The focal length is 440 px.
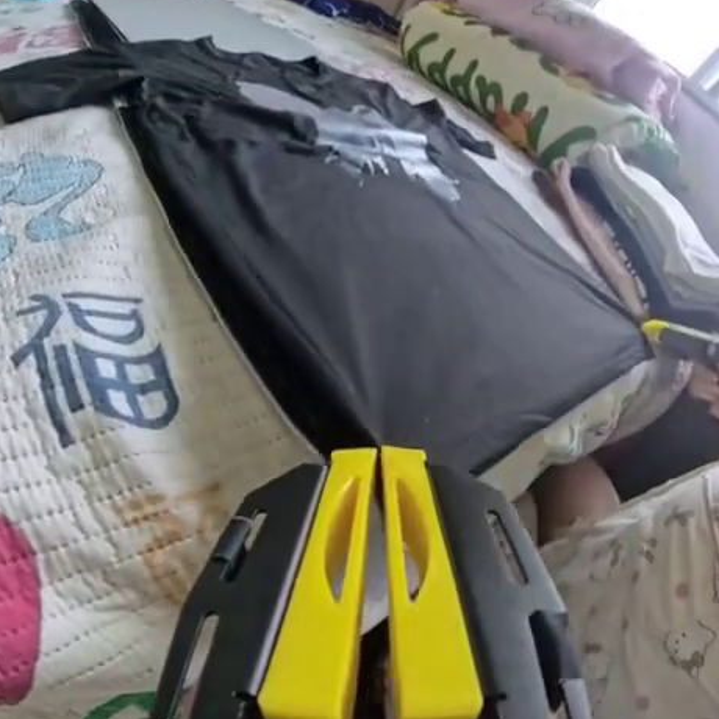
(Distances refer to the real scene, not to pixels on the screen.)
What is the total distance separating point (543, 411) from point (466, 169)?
416mm

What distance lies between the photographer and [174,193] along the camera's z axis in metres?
0.274

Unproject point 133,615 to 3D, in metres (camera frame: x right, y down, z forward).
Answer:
(-0.086, 0.091, 0.131)

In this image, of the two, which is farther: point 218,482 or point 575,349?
point 575,349

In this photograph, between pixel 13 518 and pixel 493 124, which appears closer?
pixel 13 518

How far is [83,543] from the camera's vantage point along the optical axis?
13.6cm

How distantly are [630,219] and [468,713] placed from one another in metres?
0.809

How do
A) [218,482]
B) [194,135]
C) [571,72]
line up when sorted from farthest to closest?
[571,72]
[194,135]
[218,482]

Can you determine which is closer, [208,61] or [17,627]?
[17,627]

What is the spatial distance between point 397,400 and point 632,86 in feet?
4.040

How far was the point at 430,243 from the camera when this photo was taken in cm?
36.4

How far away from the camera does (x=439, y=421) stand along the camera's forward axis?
23.6 cm

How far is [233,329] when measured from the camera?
233 millimetres

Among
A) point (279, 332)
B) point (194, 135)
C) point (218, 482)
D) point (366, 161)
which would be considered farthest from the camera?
point (366, 161)

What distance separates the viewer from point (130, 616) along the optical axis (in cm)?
13.0

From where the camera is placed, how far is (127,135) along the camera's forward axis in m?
0.316

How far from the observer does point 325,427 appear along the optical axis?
215mm

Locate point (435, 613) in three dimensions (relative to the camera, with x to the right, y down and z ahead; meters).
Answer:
(0.013, 0.044, 0.067)

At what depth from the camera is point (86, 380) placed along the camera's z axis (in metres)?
0.179

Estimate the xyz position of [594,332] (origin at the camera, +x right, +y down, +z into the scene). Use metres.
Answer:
(0.235, -0.035, 0.406)

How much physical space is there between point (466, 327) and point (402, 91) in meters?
0.781

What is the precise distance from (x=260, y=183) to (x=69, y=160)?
0.147 m

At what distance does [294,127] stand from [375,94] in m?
0.336
